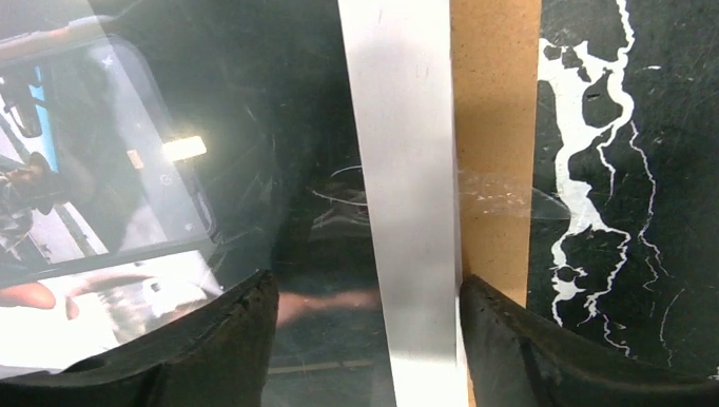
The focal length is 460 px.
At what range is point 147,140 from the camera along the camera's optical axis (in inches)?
5.14

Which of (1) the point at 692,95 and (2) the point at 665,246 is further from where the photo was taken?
(2) the point at 665,246

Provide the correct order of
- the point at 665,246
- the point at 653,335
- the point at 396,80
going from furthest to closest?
1. the point at 653,335
2. the point at 665,246
3. the point at 396,80

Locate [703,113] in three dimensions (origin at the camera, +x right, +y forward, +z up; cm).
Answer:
(9.1, 11.7, 2.4)

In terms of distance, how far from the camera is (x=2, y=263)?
0.157m

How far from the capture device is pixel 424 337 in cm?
14.4

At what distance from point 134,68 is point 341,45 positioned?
0.054 metres

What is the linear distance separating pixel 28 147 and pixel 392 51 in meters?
0.107

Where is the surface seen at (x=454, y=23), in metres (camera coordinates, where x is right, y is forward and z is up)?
(0.022, 0.108, 0.042)

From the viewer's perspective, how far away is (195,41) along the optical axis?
0.380 ft

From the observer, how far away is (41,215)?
14.5cm

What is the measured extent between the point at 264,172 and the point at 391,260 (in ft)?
0.147

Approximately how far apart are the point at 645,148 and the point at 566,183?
22 mm

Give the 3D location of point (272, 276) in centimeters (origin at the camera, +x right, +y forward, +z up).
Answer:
(-2.8, 14.7, -2.4)

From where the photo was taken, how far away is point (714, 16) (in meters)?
0.105

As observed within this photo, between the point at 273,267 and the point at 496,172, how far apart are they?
77 mm

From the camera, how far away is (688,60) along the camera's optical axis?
111 mm

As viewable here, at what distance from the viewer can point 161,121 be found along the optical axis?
0.127 metres

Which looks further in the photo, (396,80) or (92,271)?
(92,271)

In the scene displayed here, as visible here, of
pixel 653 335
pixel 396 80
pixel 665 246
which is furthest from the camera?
pixel 653 335

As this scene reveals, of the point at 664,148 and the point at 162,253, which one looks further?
the point at 162,253

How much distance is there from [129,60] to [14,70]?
3.1cm

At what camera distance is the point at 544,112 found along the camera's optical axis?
0.396ft
